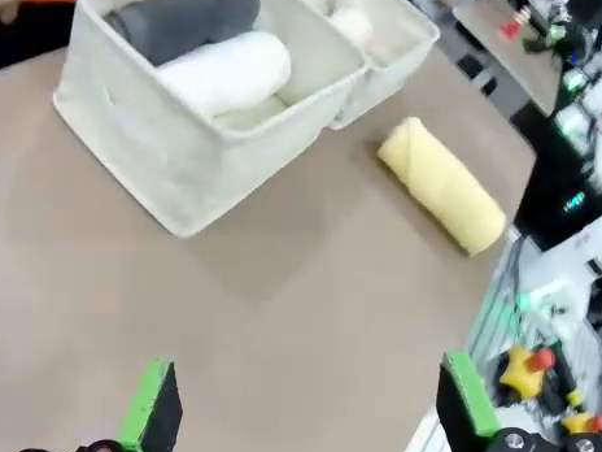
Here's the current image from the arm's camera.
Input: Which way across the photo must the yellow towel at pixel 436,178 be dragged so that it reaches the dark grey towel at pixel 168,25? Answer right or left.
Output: Left.
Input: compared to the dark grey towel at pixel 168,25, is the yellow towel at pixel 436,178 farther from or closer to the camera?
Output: Farther.
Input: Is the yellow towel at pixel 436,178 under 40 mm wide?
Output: No.
